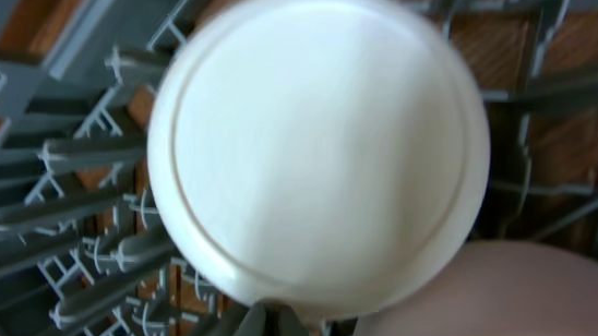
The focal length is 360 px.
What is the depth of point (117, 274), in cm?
19.0
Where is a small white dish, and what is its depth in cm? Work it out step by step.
Location: (319, 141)
Edges: (148, 159), (488, 159)
Apparent size = 488 - 148 = 340 px
Actual size: about 9.9 cm
Distance = focal length * actual size / apparent size = 360 * 9.9 / 340 = 10.5 cm
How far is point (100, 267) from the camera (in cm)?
23.1
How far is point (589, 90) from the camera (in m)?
0.099
